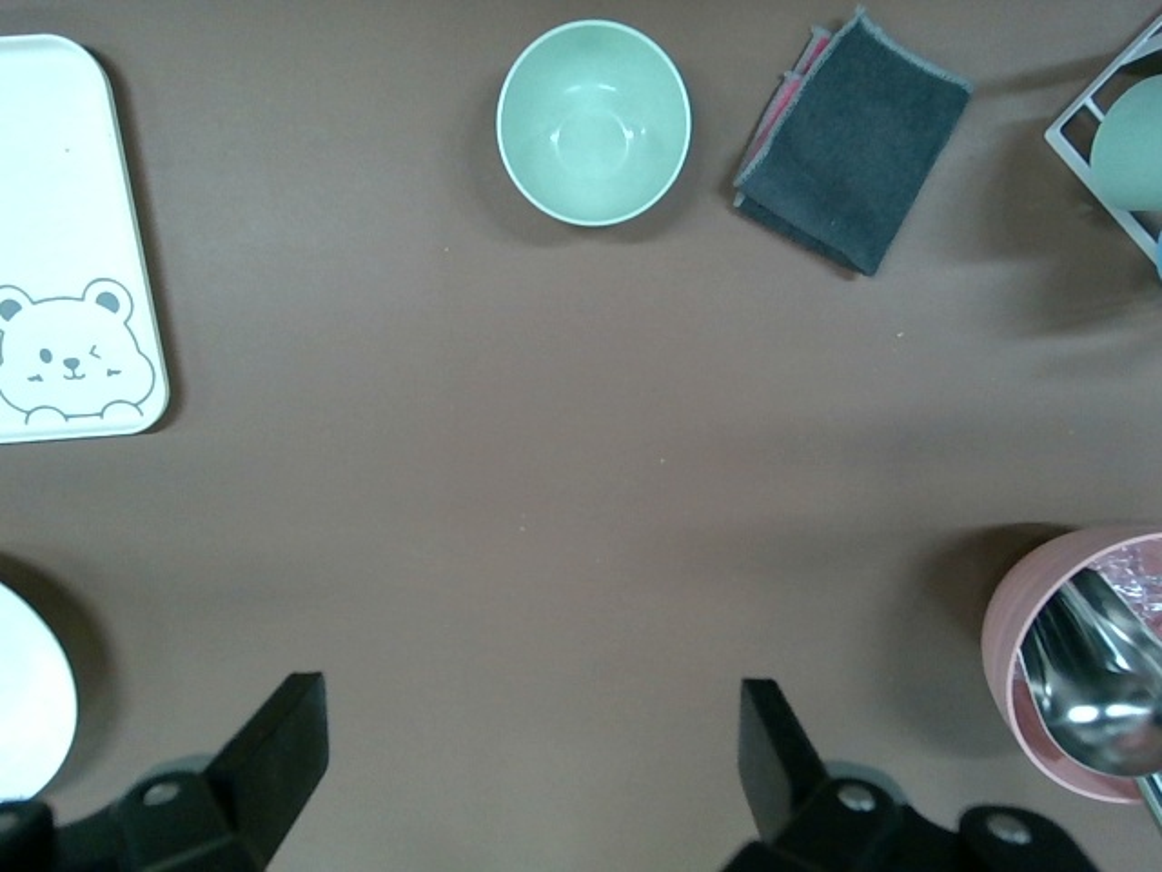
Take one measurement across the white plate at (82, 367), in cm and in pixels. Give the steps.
Actual size ≈ 26.4 cm
Opposite edges: (84, 49), (84, 435)
Size in pixels = 435 - 49 = 386 px
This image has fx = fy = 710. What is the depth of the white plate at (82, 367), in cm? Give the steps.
Depth = focal length × actual size / size in pixels = 710 × 26.4 / 386 = 48.6 cm
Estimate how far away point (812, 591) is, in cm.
55.2
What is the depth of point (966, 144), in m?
0.488
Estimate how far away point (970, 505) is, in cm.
54.0
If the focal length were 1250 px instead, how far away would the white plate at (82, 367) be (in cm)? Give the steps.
Depth = focal length × actual size / size in pixels = 1250 × 26.4 / 386 = 85.5 cm
